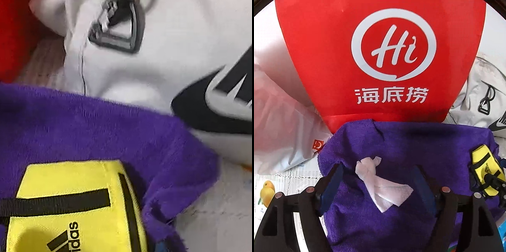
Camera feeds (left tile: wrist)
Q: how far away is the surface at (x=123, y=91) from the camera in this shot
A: 172 mm.
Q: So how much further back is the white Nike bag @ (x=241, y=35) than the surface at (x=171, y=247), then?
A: 35 mm.
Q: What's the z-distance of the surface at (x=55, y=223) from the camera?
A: 126 mm.
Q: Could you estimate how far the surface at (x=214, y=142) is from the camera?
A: 173 mm.
